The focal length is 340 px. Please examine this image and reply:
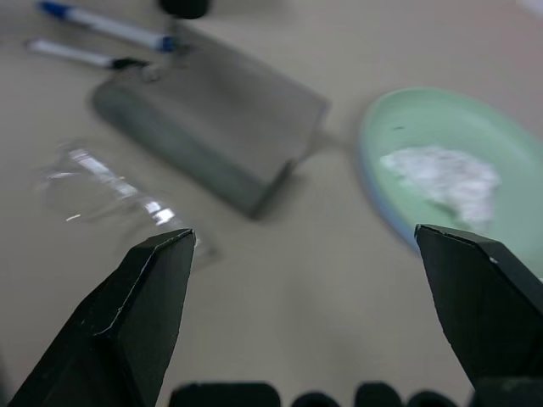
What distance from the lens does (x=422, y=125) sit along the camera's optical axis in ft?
1.000

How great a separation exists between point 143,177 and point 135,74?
0.334 feet

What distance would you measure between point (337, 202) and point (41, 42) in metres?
0.285

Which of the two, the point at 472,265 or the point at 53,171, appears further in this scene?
the point at 53,171

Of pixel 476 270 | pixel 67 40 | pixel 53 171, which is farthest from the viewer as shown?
pixel 67 40

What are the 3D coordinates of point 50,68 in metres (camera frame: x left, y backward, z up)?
(0.179, -0.273, 0.113)

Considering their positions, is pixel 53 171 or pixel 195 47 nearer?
pixel 53 171

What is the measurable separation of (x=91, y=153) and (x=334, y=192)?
0.597ft

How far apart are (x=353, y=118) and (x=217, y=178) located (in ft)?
0.454

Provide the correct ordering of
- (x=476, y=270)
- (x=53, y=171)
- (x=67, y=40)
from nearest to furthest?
(x=476, y=270) → (x=53, y=171) → (x=67, y=40)

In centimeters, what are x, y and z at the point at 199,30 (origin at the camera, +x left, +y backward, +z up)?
(6.6, -32.6, 17.0)

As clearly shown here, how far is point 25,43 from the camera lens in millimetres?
281

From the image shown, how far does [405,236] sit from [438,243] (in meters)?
0.165

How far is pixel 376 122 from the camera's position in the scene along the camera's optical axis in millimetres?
293

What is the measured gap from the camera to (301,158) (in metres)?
0.267

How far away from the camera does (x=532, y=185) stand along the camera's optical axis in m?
0.291

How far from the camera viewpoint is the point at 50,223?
0.210 metres

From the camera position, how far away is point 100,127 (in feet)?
0.828

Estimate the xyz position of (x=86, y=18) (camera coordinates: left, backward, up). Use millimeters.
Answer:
(165, -301, 170)

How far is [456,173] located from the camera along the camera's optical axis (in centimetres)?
27.5

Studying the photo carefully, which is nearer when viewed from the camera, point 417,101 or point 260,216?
point 260,216

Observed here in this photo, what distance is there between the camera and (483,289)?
0.233 feet

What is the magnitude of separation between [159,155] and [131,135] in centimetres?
2.7
